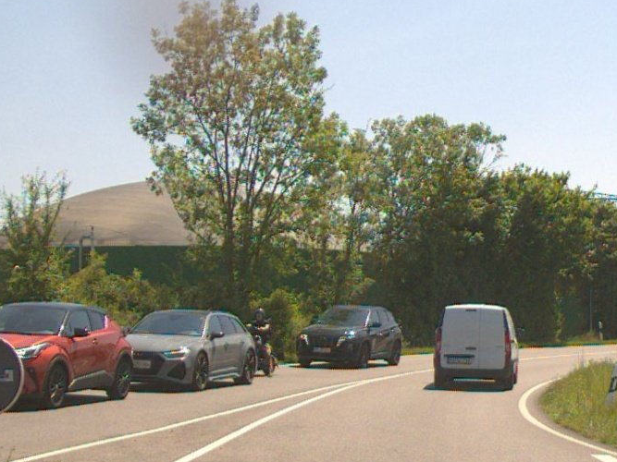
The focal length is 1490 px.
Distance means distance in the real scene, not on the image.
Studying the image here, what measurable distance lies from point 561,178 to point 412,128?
11914 mm

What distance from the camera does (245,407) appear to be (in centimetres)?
2412

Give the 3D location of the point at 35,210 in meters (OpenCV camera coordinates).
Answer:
(-6.30, -0.45, 35.55)

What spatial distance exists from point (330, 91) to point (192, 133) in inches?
176

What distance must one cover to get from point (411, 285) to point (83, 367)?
120 feet

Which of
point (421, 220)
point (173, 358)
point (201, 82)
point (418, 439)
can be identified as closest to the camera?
point (418, 439)

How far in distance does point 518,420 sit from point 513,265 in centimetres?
4296

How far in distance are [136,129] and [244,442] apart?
27.3 metres

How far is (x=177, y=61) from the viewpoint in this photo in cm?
4673

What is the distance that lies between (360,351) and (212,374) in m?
11.2

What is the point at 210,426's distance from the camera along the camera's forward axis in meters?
20.1

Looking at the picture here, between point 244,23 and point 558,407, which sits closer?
point 558,407

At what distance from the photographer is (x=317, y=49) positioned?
159ft

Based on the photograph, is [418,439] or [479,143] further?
[479,143]

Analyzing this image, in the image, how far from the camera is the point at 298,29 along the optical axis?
47.1 m

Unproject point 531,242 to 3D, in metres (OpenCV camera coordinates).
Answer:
(9.73, 0.47, 64.87)

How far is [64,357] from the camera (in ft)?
75.7

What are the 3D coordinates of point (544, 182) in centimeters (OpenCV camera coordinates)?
(1020, -201, 6424)

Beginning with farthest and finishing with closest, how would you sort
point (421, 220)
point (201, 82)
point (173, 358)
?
1. point (421, 220)
2. point (201, 82)
3. point (173, 358)

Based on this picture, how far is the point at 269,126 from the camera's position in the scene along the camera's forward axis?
4747 centimetres

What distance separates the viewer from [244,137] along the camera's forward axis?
45365mm

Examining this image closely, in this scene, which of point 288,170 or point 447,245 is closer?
point 288,170

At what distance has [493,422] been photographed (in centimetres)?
2230
